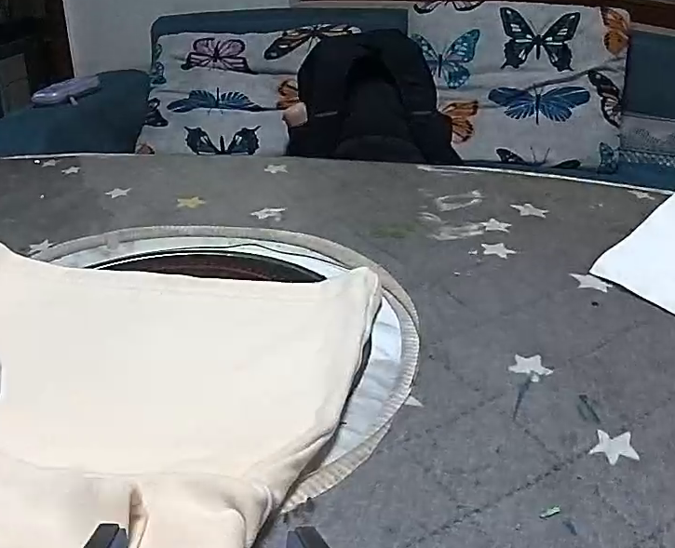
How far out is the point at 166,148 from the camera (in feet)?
5.717

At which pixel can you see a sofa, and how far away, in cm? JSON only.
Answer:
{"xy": [529, 92], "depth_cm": 172.0}

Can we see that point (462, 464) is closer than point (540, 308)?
Yes

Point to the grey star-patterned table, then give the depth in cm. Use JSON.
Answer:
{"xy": [623, 528], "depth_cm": 24.4}

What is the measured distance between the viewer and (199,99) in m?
1.856

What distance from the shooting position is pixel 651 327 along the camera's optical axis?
382 mm

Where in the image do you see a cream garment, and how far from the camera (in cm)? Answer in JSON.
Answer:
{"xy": [109, 407], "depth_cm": 31.3}

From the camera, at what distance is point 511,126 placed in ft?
5.668

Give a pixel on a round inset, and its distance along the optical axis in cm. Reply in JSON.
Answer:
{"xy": [398, 351], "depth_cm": 36.1}

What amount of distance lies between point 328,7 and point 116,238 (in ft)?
5.535

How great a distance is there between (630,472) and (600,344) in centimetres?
10.4

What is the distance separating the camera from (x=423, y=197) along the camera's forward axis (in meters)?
0.568

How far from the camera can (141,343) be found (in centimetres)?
36.5

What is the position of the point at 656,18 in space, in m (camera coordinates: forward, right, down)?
(2.051, 1.098, -0.878)

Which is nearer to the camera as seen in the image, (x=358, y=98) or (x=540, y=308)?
(x=540, y=308)

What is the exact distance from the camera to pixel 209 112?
1825 millimetres

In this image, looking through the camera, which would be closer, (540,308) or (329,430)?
(329,430)

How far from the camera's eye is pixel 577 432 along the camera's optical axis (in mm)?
297

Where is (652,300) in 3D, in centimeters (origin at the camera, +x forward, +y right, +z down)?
(40.6, 20.0, 1.0)

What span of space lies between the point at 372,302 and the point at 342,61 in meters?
1.201

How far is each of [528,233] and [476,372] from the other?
189 mm
